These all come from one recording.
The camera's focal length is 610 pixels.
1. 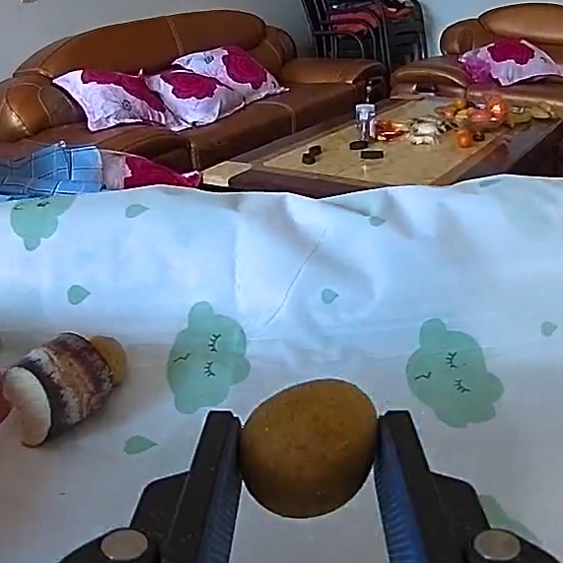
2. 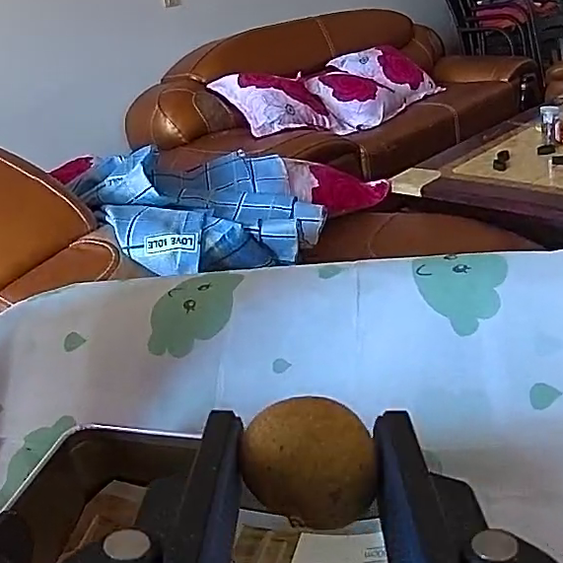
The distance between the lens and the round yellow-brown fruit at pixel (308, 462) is 4.1 inches.
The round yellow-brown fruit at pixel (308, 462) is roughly 1.0 inches across.
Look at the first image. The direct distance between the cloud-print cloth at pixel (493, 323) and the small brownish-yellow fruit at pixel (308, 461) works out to 8.5 inches.
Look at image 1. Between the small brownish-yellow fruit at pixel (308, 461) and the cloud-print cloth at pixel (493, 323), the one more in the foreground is the small brownish-yellow fruit.
